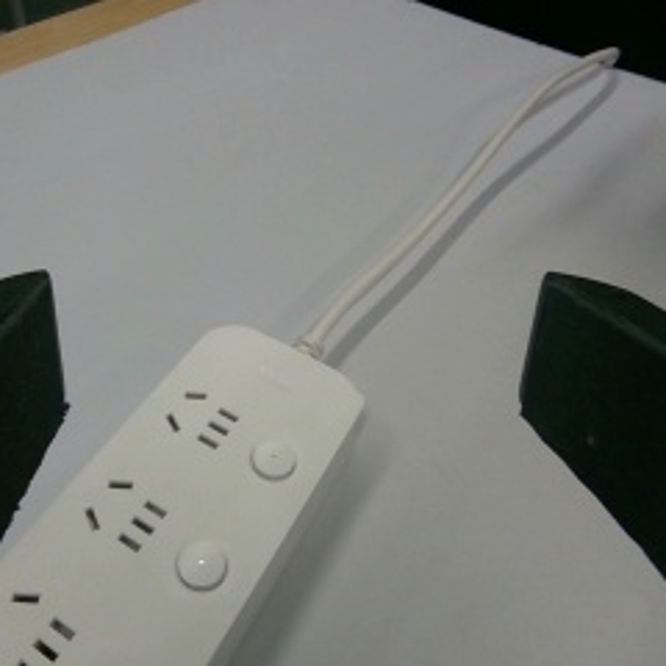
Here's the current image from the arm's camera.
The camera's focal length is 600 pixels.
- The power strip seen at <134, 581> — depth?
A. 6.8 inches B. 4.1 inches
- A. 6.8 inches
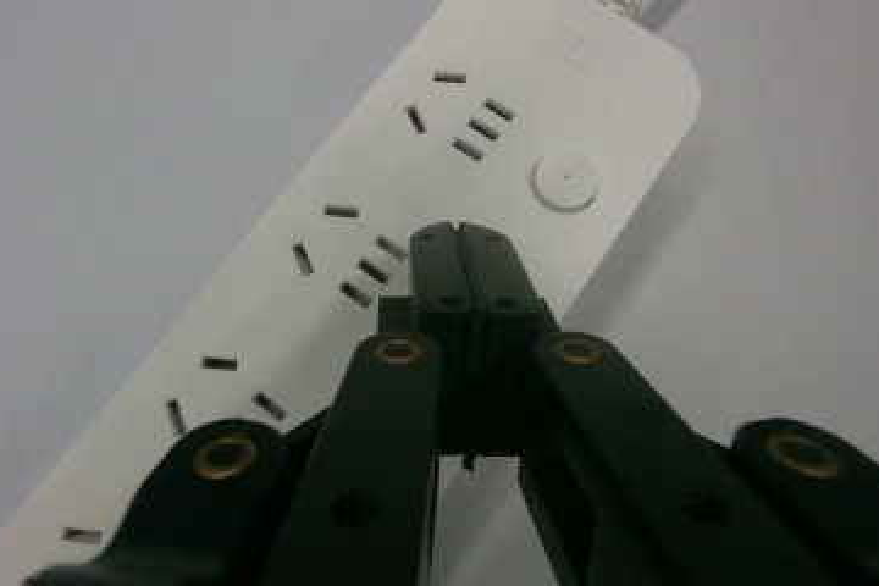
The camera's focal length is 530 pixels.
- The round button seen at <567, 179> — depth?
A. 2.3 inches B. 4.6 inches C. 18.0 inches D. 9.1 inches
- B. 4.6 inches
